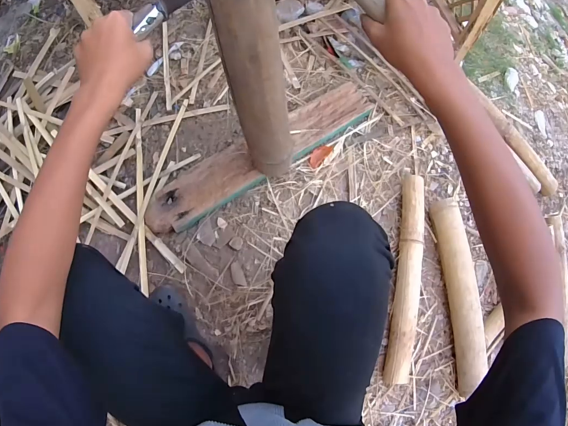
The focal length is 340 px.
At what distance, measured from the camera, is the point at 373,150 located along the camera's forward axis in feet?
3.077

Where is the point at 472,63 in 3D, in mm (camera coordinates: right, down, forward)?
(761, -574, 1073)

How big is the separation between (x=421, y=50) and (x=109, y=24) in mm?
320

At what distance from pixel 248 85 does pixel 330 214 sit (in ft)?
0.934

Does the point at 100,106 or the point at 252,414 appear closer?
the point at 100,106

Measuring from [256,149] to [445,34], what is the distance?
0.496m

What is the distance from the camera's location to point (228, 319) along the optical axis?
0.759 metres

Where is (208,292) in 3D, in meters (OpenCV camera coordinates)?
(-0.177, 0.189, 0.771)

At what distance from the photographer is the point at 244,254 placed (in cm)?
80.7

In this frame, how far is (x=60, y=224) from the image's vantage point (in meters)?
0.262

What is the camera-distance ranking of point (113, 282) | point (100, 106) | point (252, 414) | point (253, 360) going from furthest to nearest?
point (253, 360) > point (252, 414) > point (113, 282) > point (100, 106)

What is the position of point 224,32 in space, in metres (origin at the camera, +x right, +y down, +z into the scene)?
(-0.077, -0.253, 0.416)

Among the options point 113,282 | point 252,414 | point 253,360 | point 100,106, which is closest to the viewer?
point 100,106

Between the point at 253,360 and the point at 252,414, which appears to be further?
the point at 253,360

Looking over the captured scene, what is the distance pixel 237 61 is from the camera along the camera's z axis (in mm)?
465

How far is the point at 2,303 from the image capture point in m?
0.216

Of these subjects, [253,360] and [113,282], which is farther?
[253,360]

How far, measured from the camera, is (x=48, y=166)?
0.255m

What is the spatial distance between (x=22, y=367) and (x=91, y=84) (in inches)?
10.77

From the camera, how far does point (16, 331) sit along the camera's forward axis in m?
0.207

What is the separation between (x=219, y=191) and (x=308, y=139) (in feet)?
0.900

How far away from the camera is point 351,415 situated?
429mm

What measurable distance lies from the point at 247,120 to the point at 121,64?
0.338 metres
